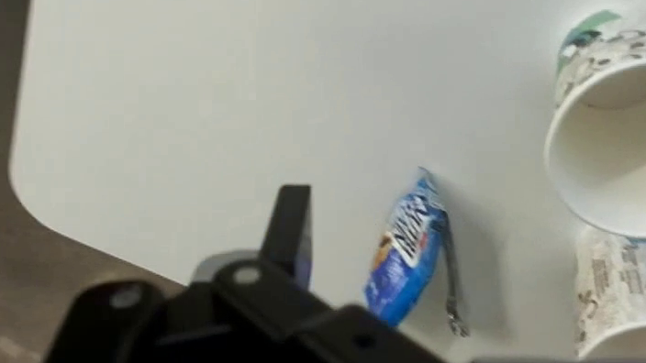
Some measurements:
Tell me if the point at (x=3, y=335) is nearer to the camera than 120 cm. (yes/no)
No.
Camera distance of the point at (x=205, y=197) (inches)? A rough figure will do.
19 in.
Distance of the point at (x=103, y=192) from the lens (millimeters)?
507 mm.
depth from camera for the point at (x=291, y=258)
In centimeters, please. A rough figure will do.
13 cm.
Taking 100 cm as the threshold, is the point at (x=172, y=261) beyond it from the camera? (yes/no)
No.
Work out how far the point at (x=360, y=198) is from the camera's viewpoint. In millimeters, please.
463 mm.
